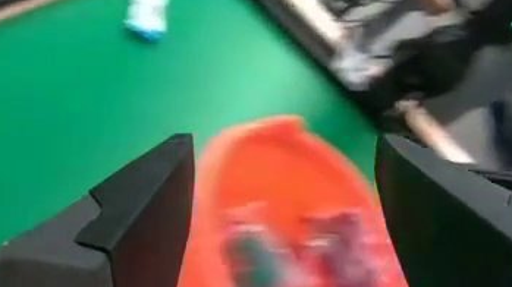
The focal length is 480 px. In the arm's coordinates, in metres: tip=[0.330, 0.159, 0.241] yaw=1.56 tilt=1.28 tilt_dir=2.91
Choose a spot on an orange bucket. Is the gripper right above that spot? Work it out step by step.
Orange bucket: pixel (282, 235)
Spot straight below the gripper: below the image
Offset right in the image: about 0.145 m
Offset up in the image: about 0.117 m
Image right, in the arm's axes = (cos(yaw), sin(yaw)) = (cos(1.56), sin(1.56)) = (0.011, 1.000)
Image up, in the arm's axes = (-sin(yaw), cos(yaw)) = (-1.000, 0.011)
Move = offset right * image right + offset up * image up = 0.145 * (0.011, 1.000) + 0.117 * (-1.000, 0.011) = (-0.115, 0.146) m
Goal = tip + move = (0.330, 0.159) + (-0.115, 0.146) = (0.215, 0.305) m
Distance to move = sqrt((-0.115)^2 + 0.146^2) = 0.186 m
Lined up (within 0.02 m)? 0.186 >= 0.02, so no
